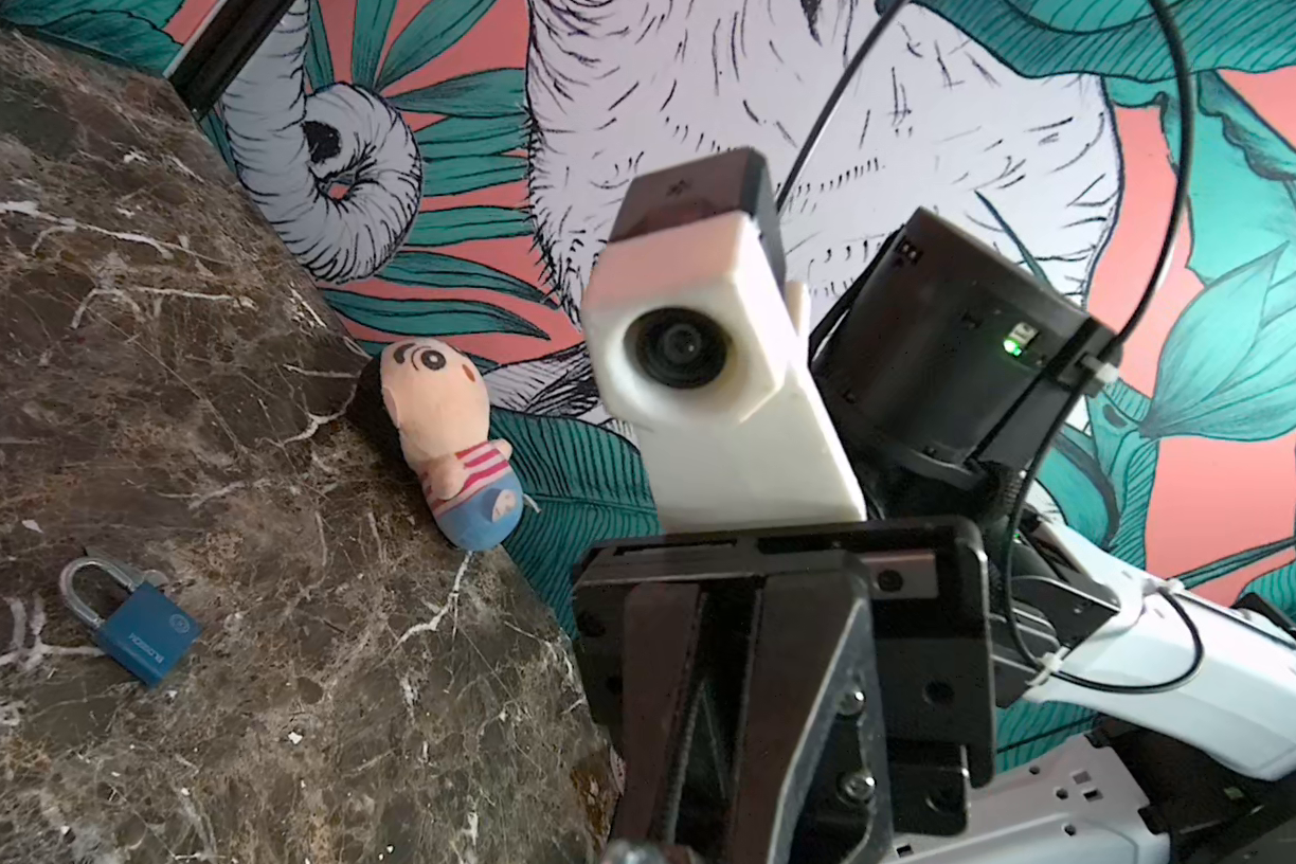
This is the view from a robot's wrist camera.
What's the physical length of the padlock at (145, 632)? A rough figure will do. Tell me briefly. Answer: 66 millimetres.
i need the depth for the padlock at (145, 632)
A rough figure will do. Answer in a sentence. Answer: I'd say 336 millimetres.
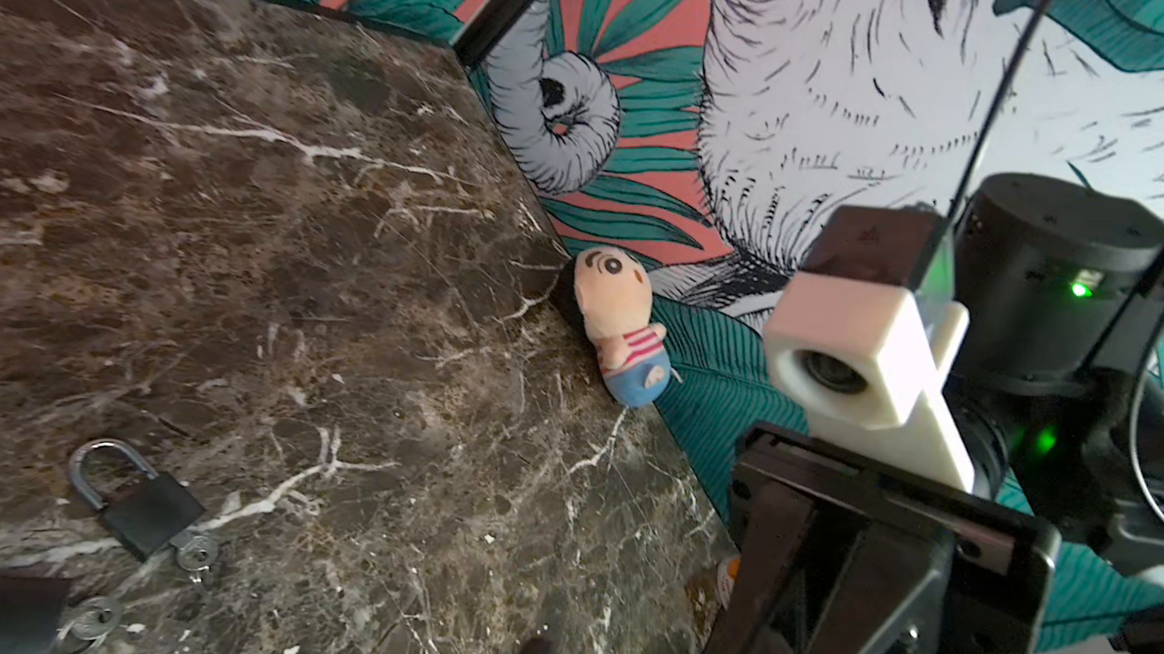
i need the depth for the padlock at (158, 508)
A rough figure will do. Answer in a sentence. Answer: I'd say 278 millimetres.
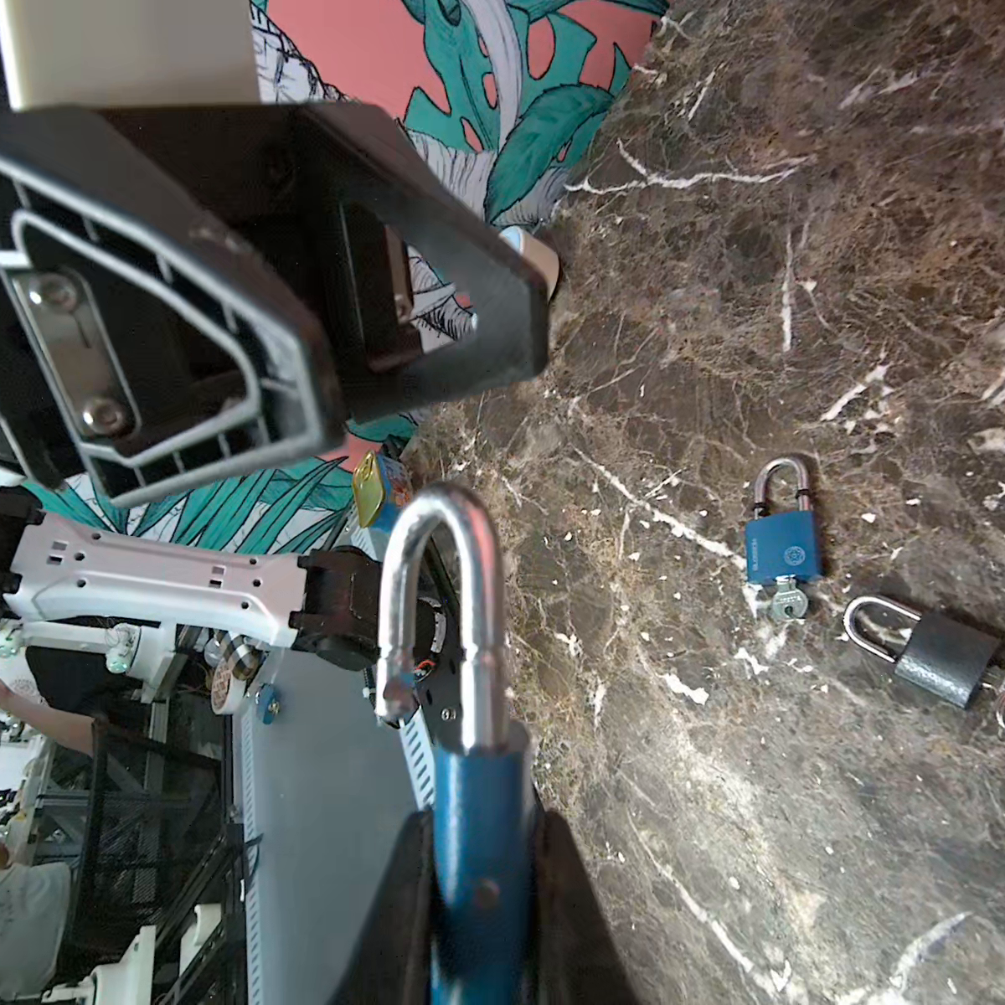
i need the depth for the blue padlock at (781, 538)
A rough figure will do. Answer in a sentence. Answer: I'd say 313 millimetres.
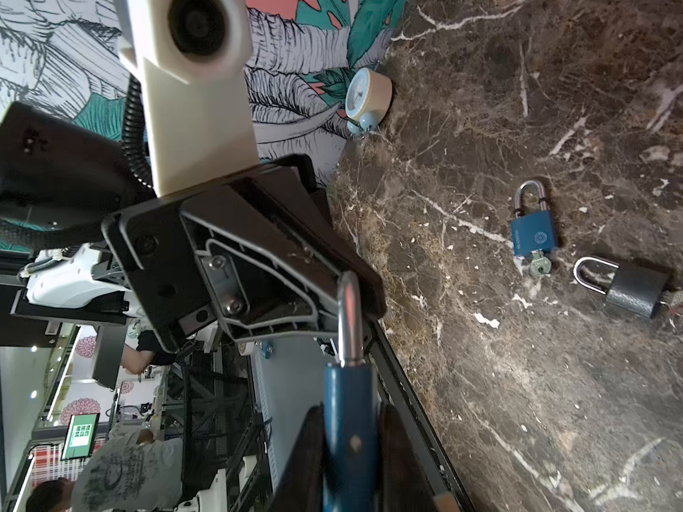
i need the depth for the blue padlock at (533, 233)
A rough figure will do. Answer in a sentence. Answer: I'd say 296 millimetres.
